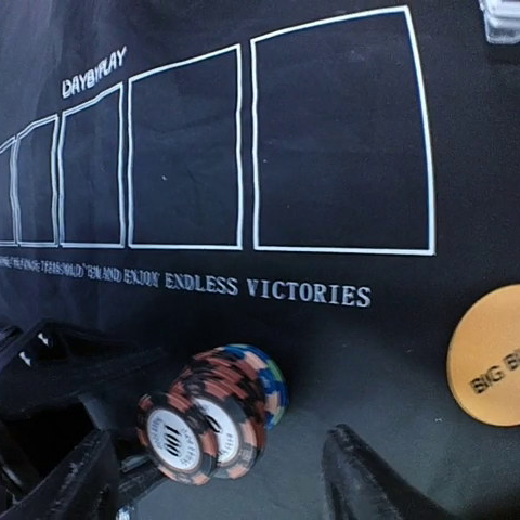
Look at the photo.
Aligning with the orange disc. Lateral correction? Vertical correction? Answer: 9.3cm to the right and 2.3cm up.
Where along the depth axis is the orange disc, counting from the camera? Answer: 9.2cm or so.
